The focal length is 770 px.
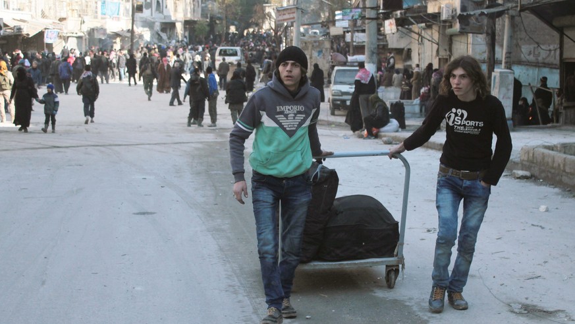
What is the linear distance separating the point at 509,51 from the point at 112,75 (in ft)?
111

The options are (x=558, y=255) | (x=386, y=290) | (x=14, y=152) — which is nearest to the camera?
(x=386, y=290)

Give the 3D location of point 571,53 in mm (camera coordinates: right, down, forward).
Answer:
(7334, -2791, 19953)

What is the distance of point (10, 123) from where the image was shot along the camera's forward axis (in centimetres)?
2159

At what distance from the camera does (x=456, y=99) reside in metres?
5.15

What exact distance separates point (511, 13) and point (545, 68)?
632 cm

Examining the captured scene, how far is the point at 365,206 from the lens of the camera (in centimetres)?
591

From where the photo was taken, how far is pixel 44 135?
60.2 ft

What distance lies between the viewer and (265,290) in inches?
192

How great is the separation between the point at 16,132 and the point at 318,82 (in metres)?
13.5

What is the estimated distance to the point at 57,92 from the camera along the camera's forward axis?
120 ft

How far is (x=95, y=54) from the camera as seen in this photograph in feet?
145

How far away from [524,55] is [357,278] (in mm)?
19943

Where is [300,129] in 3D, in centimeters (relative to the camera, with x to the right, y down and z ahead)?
(8, -20, 489)

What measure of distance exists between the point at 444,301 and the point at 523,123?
14.9 m

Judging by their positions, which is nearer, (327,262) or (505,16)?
(327,262)

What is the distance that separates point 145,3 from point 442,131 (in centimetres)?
6471

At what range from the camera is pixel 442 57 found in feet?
102

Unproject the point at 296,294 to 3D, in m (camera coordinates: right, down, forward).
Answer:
(0.06, 0.97, 5.67)

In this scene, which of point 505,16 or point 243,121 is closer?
point 243,121

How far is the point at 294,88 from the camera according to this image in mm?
4895

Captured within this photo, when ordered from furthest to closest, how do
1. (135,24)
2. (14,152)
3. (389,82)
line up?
(135,24) → (389,82) → (14,152)

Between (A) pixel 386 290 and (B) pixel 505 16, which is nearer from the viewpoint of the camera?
(A) pixel 386 290
